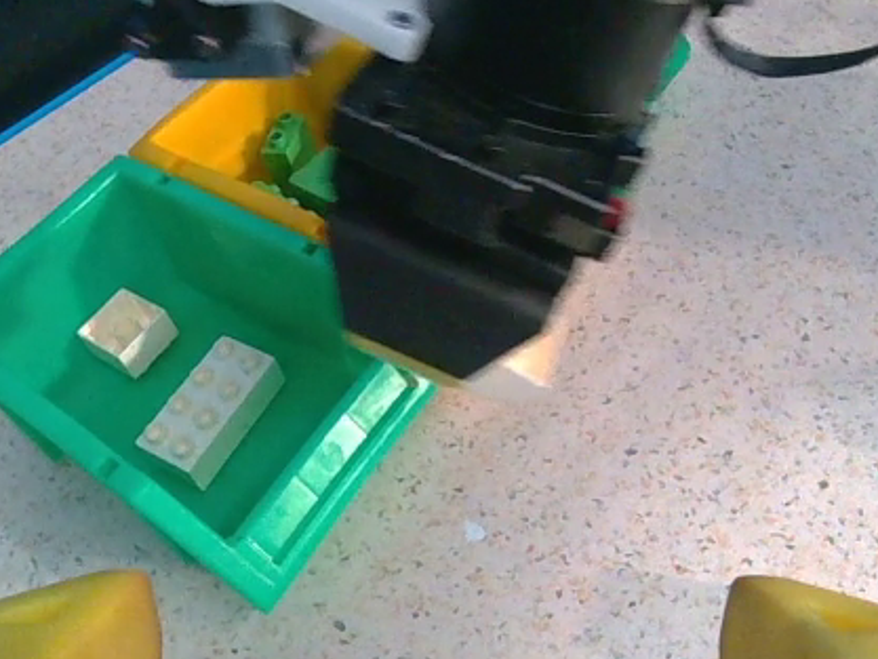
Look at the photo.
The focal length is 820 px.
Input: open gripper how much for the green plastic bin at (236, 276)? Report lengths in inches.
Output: Roughly 4.7 inches.
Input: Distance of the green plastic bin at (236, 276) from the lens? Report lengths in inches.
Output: Close to 15.1 inches.
